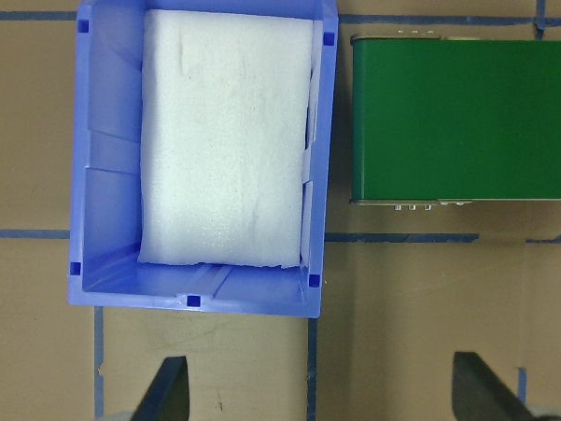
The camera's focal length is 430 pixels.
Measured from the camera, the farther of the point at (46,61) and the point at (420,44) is the point at (46,61).
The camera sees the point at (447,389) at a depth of 48.9 centimetres.
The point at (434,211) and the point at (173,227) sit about 28.4 centimetres from each other.
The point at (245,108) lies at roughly 44.2 centimetres from the camera.
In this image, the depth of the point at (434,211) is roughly 47.9 centimetres.
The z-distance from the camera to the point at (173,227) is 44.6 centimetres.
